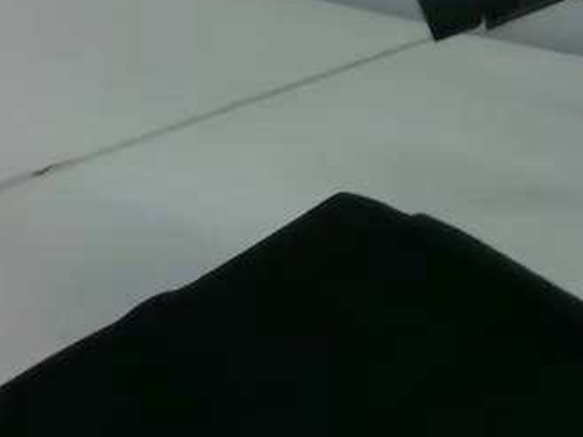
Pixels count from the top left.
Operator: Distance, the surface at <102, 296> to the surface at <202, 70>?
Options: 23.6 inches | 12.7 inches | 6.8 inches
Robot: 12.7 inches
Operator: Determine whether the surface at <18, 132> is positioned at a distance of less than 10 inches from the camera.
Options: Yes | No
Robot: No
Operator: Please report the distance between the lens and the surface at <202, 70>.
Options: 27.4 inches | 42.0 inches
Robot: 27.4 inches
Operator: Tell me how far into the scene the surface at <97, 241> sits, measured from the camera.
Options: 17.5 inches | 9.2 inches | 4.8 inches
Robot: 17.5 inches
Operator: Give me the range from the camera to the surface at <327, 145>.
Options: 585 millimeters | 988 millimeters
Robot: 585 millimeters
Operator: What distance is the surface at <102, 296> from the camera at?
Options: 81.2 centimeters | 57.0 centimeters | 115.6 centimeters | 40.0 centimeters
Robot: 40.0 centimeters
